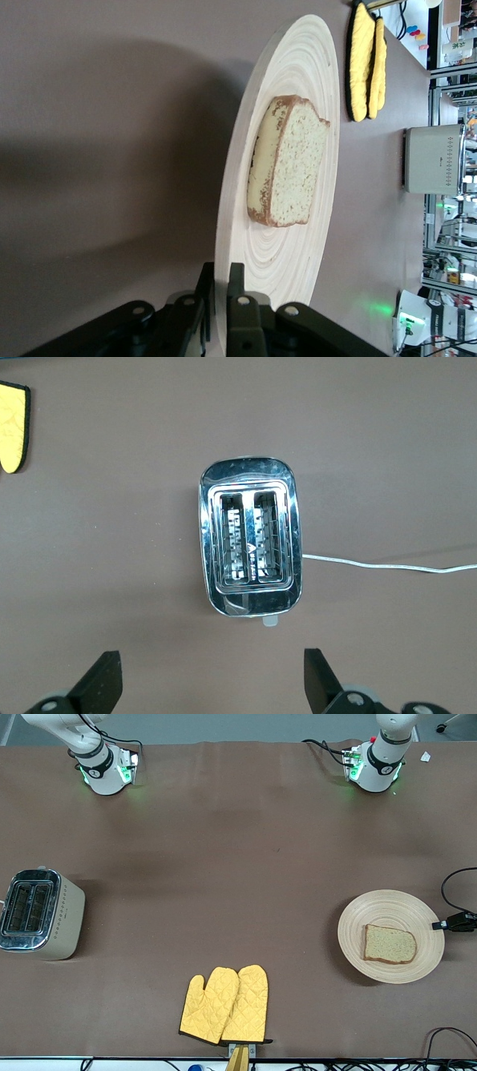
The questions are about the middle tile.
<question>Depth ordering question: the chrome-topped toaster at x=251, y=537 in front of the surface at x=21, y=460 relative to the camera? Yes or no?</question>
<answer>Yes</answer>
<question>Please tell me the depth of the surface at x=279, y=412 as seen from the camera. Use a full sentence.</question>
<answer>The range from the camera to the surface at x=279, y=412 is 65.6 centimeters.</answer>
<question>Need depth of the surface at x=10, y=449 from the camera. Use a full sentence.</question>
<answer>Along the camera's viewing axis, the surface at x=10, y=449 is 63.5 centimeters out.</answer>
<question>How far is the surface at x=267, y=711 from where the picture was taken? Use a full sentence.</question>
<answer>The distance between the lens and the surface at x=267, y=711 is 66.4 centimeters.</answer>
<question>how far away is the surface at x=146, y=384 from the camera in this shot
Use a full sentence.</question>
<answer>The z-distance from the camera to the surface at x=146, y=384 is 65.4 centimeters.</answer>
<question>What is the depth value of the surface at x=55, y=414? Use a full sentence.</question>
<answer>The estimated depth of the surface at x=55, y=414 from the camera is 65.2 centimeters.</answer>
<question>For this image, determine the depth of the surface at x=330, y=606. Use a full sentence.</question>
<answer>The surface at x=330, y=606 is at a depth of 66.2 centimeters.</answer>
